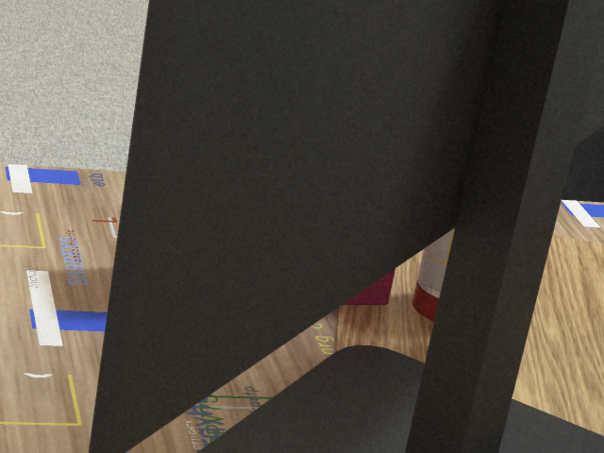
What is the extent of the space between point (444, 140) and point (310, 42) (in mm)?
147

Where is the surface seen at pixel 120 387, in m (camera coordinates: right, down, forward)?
(-0.052, 0.046, 0.480)

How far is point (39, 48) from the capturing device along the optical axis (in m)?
3.166

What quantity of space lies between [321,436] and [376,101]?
0.852ft

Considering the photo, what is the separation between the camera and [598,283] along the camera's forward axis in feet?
3.385

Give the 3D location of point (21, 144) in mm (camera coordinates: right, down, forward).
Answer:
(-457, -133, 2722)

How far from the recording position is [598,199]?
202.2cm

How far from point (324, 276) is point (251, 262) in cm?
6.2

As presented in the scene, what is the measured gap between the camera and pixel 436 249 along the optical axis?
3.061ft

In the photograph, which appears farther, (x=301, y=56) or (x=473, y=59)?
(x=473, y=59)

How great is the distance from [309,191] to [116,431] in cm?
11.1

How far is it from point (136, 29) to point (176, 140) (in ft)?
9.672

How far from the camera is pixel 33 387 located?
81.3 cm

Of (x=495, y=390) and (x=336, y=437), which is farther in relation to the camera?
(x=336, y=437)

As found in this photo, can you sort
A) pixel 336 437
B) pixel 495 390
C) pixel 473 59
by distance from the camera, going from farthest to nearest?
pixel 336 437 > pixel 495 390 > pixel 473 59

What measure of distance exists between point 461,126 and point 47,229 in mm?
385

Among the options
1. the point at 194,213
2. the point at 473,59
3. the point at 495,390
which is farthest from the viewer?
the point at 495,390

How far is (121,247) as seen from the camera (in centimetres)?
46.5

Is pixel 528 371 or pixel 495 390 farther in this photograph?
pixel 528 371

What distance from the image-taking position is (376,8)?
21.56 inches

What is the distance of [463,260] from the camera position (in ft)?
2.269

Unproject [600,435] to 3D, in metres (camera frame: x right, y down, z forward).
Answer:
(0.149, 0.105, 0.836)

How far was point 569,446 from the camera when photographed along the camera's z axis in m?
0.821
